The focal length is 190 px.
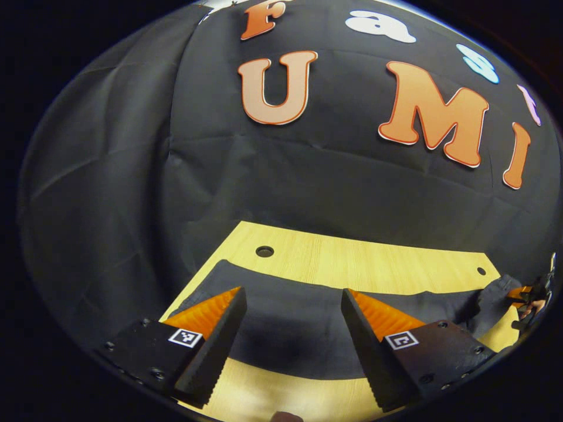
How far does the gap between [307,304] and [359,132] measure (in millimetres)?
482

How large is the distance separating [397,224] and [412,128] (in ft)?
0.988

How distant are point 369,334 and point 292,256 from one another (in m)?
0.466

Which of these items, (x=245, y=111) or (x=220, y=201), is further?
(x=220, y=201)

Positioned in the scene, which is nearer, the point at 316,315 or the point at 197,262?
the point at 316,315

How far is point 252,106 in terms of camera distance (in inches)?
17.36

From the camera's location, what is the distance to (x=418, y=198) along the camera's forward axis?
39.8 centimetres

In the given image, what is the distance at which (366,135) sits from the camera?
0.389 m

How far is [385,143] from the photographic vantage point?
1.244 ft

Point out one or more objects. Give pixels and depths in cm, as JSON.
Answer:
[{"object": "light wooden table", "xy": [366, 258], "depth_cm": 54.5}]

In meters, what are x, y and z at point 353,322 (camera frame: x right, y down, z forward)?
(0.054, 0.098, 0.113)

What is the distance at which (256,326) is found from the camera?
0.313 m

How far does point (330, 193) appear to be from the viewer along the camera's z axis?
20.08 inches

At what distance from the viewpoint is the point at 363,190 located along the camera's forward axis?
46.2 cm

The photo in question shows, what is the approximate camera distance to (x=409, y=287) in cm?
42.4

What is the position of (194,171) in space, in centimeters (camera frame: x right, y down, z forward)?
(-30.8, -15.8, 60.0)

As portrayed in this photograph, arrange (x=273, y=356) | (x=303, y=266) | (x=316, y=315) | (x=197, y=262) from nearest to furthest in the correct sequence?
1. (x=273, y=356)
2. (x=316, y=315)
3. (x=303, y=266)
4. (x=197, y=262)

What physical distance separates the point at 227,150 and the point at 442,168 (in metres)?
0.606
